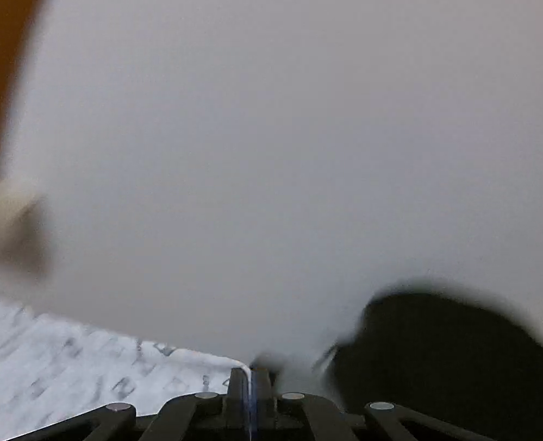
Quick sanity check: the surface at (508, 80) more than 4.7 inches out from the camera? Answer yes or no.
Yes
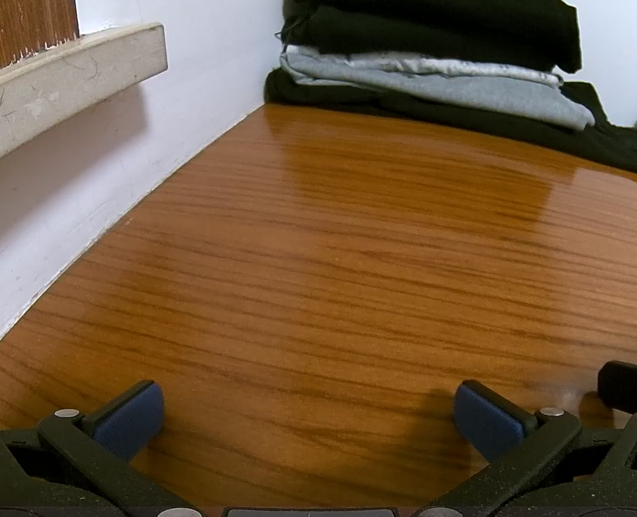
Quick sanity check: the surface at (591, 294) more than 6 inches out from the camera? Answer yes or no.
Yes
